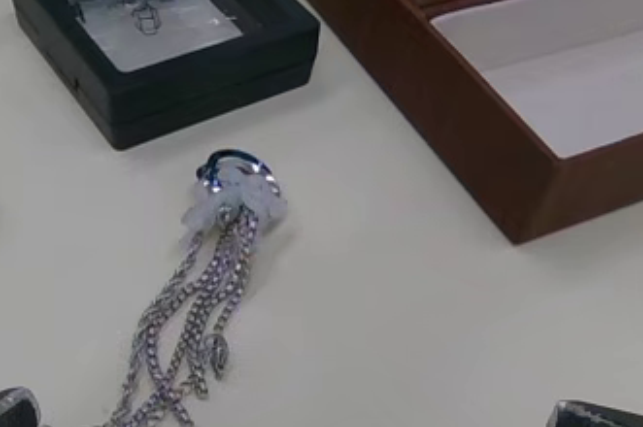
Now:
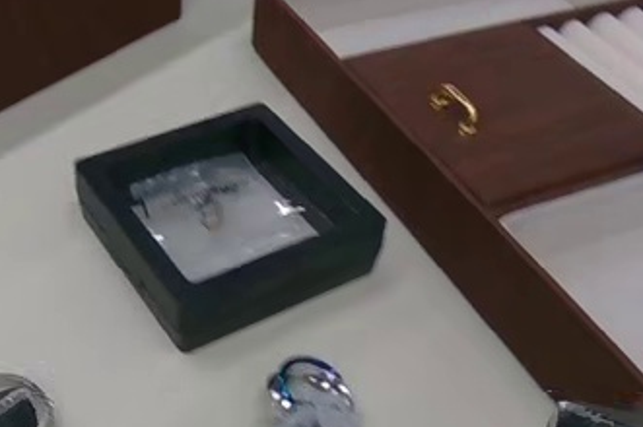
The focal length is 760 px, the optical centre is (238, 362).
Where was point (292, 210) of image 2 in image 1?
[226, 19]
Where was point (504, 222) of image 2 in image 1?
[435, 22]
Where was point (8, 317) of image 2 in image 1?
out of view
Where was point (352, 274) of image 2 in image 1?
[288, 85]
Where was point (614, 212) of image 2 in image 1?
[547, 27]
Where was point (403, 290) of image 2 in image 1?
[337, 99]
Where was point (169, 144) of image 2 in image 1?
out of view
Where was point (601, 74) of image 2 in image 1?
out of view
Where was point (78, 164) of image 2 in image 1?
out of view
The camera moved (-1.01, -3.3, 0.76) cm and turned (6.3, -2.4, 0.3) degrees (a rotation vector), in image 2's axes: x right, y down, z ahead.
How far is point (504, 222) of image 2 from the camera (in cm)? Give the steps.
In image 1: (435, 22)
Lens distortion: small
Corrected for the turn = (435, 22) rotated by (-6.3, 2.4, -0.3) degrees = (459, 114)
Shift in y = 114 - 222 = -108 px
Pixels from centre = 114 - 362 = -248 px
Depth = (focal length * move down - pixels from centre * move ahead) / shift = (760 * (-3.3) - (-248) * 0.76) / (-108) = (-2508 - (-188.48)) / (-108) = -2319.52 / (-108) = 21.5 cm
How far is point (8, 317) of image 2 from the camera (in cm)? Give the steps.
In image 1: out of view, so can't triangulate
Estimated depth: about 21.2 cm
